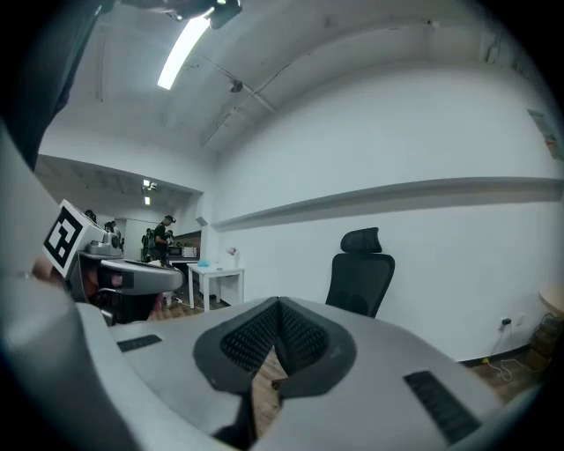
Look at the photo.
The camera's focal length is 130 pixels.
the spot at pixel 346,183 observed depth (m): 0.91
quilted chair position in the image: Not in view
